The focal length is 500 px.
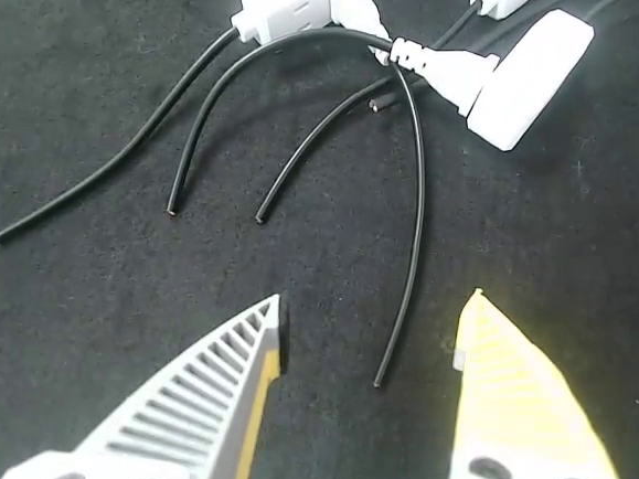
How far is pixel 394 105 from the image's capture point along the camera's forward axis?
0.21m

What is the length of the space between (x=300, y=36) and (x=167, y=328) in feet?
0.43

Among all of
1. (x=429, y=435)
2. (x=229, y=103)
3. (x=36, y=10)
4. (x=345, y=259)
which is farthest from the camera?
(x=36, y=10)

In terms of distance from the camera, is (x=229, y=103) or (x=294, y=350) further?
(x=229, y=103)

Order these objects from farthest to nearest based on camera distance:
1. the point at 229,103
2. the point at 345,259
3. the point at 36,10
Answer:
the point at 36,10 → the point at 229,103 → the point at 345,259

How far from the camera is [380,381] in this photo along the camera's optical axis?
0.17 meters

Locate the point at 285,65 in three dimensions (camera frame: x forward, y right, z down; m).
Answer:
(0.218, -0.015, -0.076)

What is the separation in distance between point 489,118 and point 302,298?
0.315 feet

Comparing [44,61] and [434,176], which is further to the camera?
[44,61]

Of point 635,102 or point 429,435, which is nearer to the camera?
point 429,435

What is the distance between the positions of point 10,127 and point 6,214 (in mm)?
41

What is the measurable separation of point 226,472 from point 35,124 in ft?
0.62

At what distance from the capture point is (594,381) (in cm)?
16.9

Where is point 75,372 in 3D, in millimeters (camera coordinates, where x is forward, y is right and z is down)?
(178, -87, 47)

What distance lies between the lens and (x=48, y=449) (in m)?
0.17

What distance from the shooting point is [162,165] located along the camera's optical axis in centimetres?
20.5

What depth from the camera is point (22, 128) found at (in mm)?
214

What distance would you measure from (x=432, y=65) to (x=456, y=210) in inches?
2.17

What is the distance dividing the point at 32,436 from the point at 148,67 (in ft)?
0.50

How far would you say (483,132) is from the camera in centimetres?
19.4

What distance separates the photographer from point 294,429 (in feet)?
0.55

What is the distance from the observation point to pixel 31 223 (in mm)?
199

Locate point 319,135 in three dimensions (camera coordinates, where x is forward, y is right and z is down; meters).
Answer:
(0.206, 0.000, -0.043)
